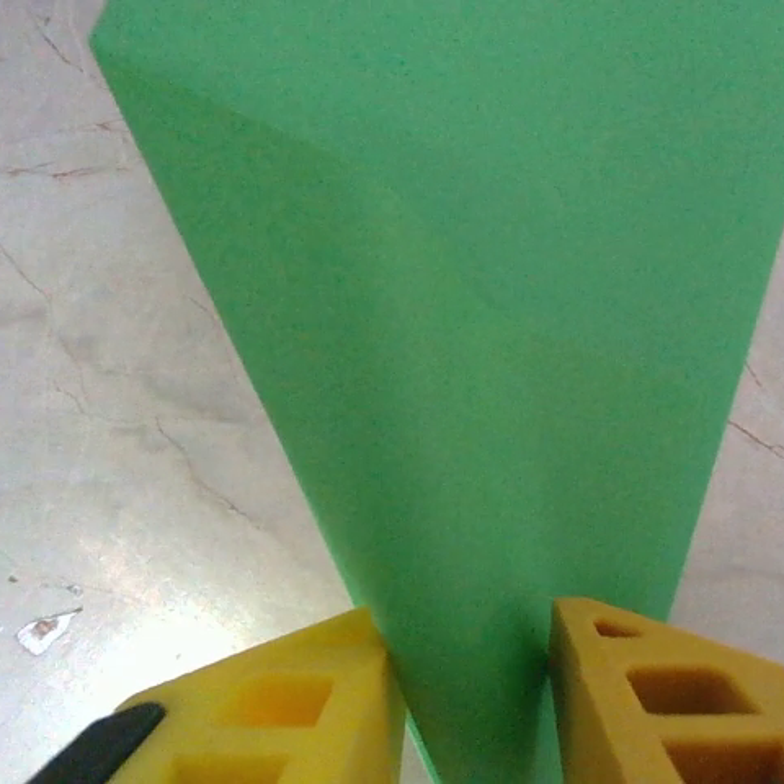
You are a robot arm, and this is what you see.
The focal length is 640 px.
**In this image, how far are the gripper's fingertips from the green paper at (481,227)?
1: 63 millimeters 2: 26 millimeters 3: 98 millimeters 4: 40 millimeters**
1

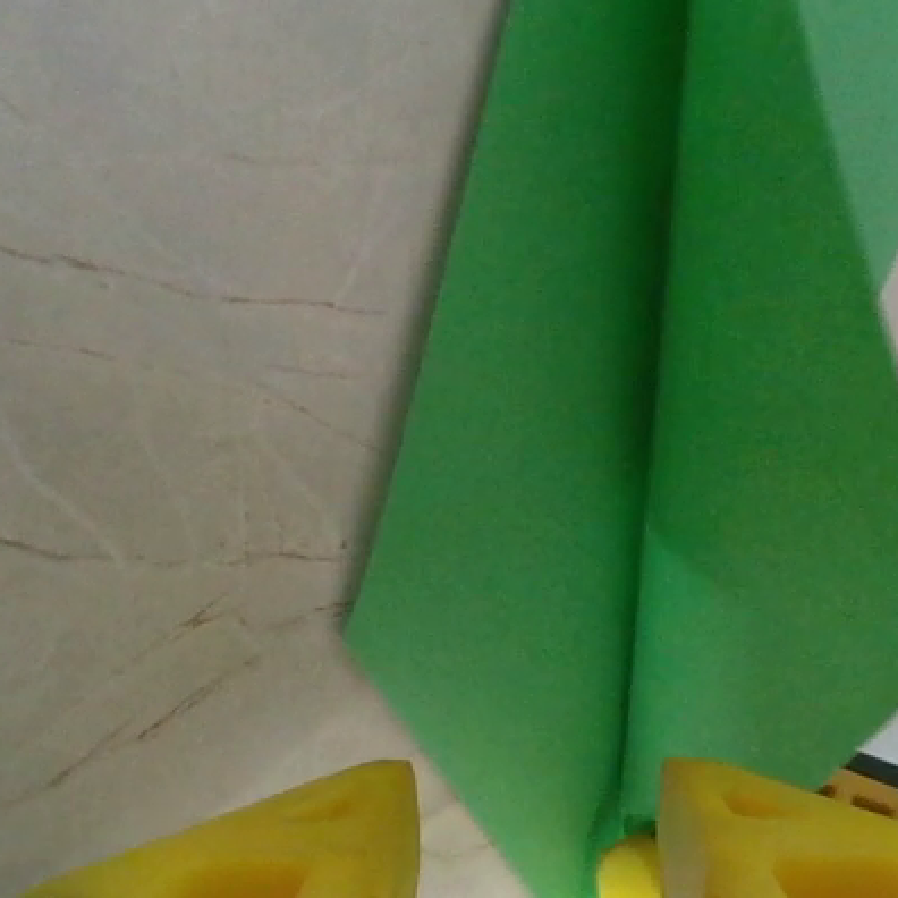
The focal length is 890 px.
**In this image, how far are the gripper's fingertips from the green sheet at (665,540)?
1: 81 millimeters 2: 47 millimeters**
2

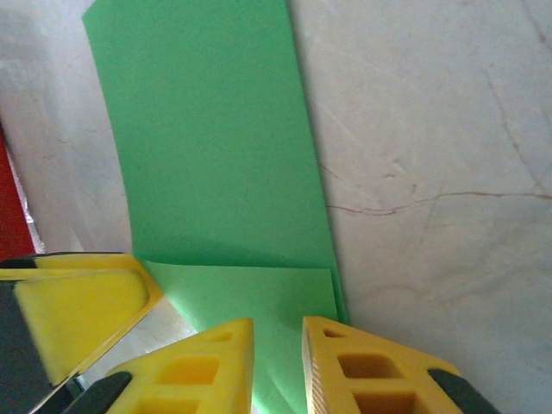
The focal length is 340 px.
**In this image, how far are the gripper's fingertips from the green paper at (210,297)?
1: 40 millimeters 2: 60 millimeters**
1

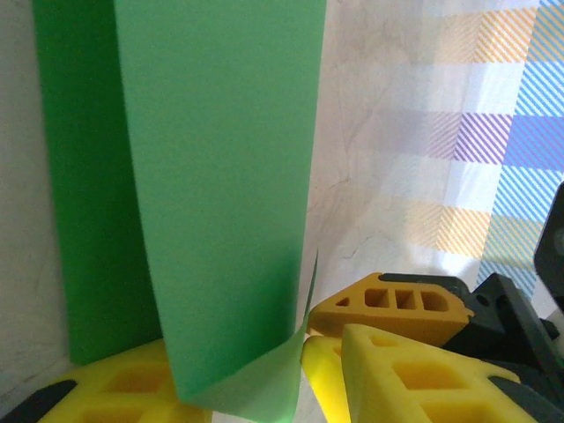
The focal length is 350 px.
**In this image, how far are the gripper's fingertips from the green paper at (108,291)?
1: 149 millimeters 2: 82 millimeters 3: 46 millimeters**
3

